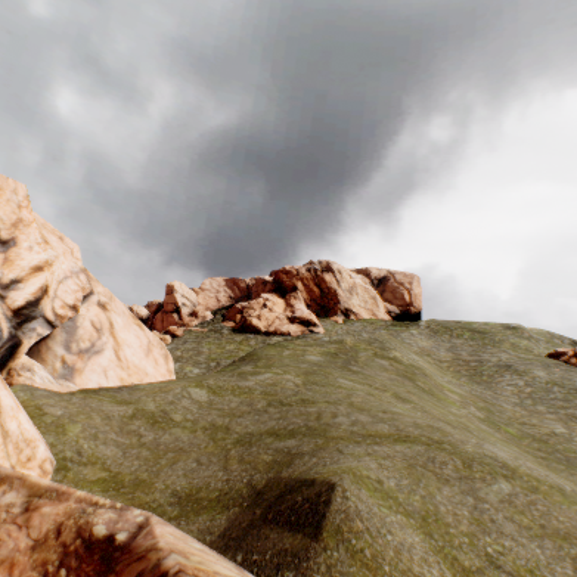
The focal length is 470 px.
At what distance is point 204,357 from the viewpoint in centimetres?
5186

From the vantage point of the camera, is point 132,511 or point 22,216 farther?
point 22,216

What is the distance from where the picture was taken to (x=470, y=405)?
26.8m

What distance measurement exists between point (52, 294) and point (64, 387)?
10.9 feet

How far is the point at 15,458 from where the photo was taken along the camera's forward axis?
332 inches

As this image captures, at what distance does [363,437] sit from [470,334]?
60.6 metres

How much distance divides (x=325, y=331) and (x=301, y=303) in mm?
7838

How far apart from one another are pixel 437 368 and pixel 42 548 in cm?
3939

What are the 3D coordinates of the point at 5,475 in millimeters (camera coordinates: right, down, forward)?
(-4798, 3176, 7400)

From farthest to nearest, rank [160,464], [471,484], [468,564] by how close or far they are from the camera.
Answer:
[160,464]
[471,484]
[468,564]

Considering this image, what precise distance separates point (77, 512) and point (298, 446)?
5623 millimetres

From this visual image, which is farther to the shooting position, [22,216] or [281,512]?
[22,216]

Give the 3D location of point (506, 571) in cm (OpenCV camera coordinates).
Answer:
(319, 420, 703)

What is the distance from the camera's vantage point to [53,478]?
32.0ft

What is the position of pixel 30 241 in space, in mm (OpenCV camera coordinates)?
(-8396, -1500, 14722)

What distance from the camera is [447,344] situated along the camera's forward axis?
6176cm

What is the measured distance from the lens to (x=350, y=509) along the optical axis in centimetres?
692

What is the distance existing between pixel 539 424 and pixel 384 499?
76.7 feet

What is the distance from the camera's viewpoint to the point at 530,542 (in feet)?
25.8

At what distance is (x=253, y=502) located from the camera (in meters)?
8.55

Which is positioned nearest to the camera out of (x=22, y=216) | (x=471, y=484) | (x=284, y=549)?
(x=284, y=549)

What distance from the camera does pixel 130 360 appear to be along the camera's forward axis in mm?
21594

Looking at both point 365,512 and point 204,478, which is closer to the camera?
point 365,512
